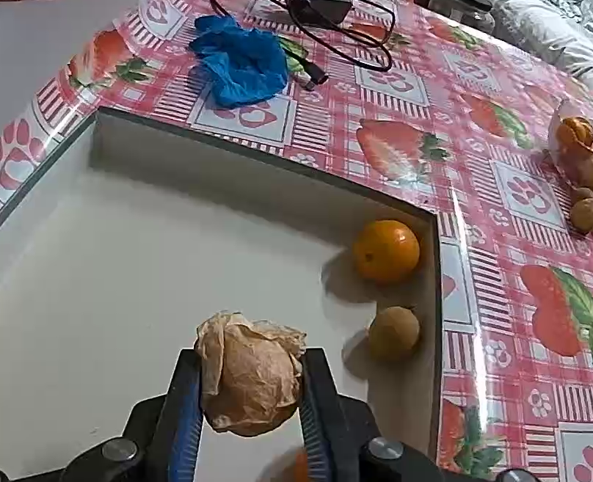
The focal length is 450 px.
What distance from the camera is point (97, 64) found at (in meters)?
0.29

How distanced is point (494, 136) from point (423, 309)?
0.27m

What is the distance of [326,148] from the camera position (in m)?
0.32

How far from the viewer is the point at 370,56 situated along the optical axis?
1.498 feet

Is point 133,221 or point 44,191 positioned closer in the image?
point 44,191

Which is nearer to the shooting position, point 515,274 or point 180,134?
point 180,134

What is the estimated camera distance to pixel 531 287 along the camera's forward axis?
28.1 cm

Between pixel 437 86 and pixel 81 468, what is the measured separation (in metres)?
0.47

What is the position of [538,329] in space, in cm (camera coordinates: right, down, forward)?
(15.7, 5.5, 25.7)

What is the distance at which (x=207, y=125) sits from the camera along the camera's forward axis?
30.6 cm

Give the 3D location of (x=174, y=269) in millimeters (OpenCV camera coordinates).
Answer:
(-60, 14, 217)

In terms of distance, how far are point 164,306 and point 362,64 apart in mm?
332

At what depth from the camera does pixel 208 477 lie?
15.7 centimetres

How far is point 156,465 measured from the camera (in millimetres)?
68

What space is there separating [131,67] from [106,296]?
8.42 inches

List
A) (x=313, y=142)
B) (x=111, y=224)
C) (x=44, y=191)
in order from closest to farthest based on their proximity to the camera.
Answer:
(x=44, y=191) < (x=111, y=224) < (x=313, y=142)

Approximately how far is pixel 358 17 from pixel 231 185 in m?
0.41

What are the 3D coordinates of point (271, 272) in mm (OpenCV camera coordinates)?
(-13, 16, 232)

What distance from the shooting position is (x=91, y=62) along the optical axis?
0.29 metres

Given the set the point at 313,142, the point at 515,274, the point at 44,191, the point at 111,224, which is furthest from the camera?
the point at 313,142

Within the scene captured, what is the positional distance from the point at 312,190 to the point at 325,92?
163mm

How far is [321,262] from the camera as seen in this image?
0.800 feet

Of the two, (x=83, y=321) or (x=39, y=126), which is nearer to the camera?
(x=83, y=321)
